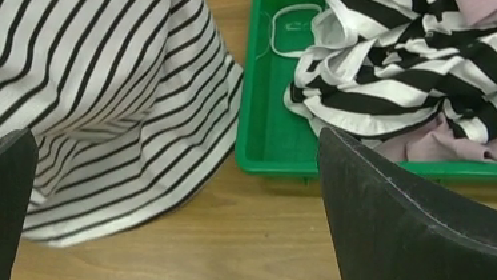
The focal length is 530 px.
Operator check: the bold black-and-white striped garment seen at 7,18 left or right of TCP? Confirmed: left.
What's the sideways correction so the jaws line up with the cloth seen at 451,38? Approximately 242mm right.
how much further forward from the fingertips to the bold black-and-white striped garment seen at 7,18 Approximately 171mm.
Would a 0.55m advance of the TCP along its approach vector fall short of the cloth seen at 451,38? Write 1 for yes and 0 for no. 0
